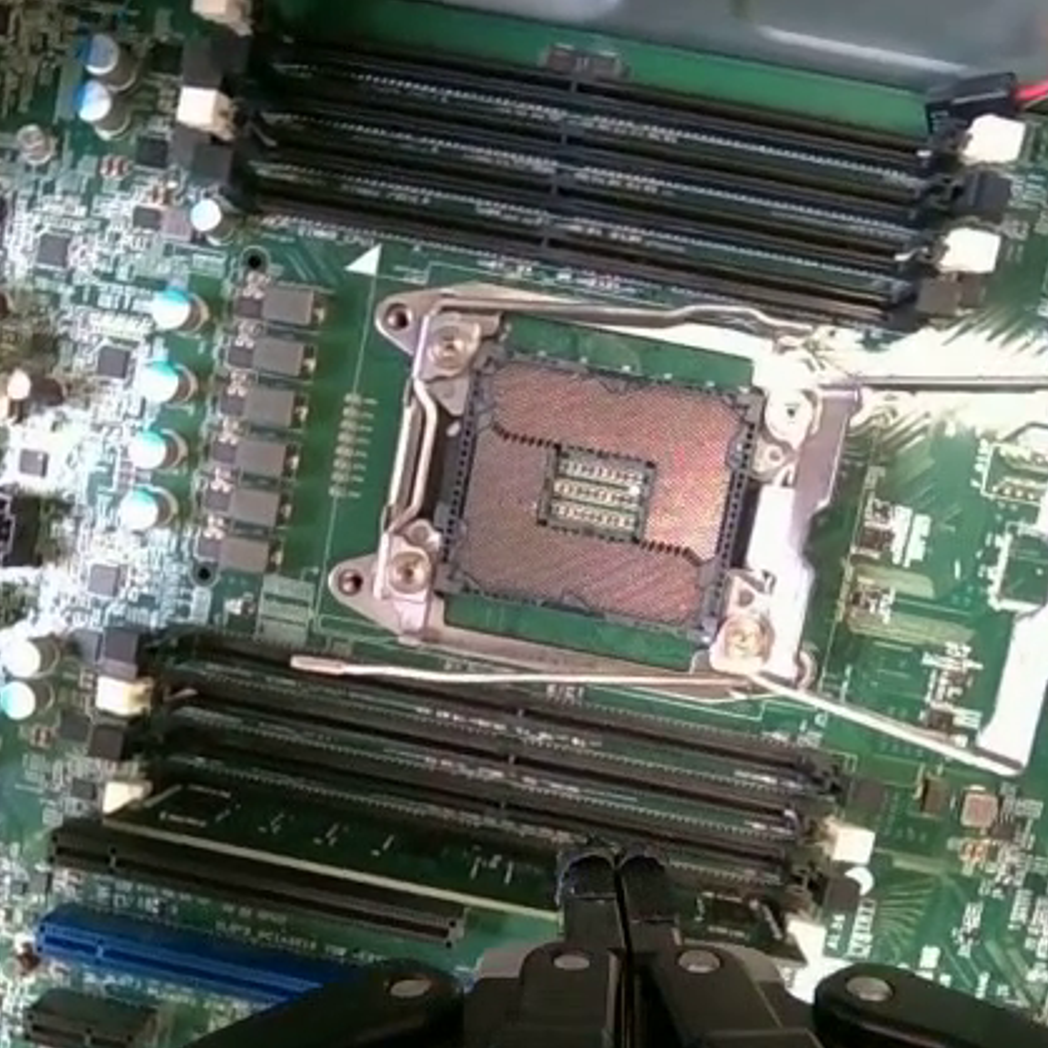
Could a parallel gripper set to 10 centimeters close around the empty processor socket?
(A) No
(B) Yes
B
distance from the green motherboard at (943, 562) to the empty processor socket at (580, 497)?
(A) 7.6 centimeters
(B) 14.3 centimeters
A
The empty processor socket is how far from the camera?
(A) 13.9 centimeters
(B) 20.4 centimeters
B
